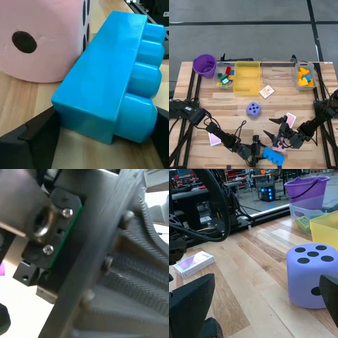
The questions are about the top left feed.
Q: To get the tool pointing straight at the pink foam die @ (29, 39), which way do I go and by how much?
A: Left: 2.1 inches; up: 2.0 inches
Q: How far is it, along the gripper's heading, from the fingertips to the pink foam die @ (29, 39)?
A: Approximately 0.3 inches
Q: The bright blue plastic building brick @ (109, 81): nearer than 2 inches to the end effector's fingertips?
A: Yes
